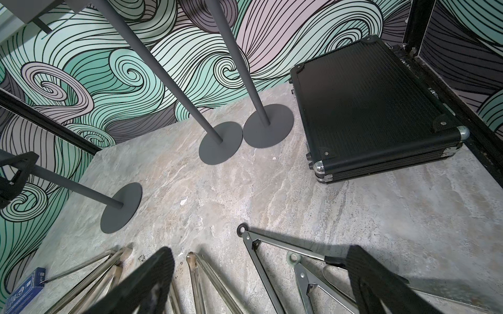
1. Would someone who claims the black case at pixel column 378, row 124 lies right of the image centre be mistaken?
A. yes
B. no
B. no
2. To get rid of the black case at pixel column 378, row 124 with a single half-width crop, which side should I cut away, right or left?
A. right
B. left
A. right
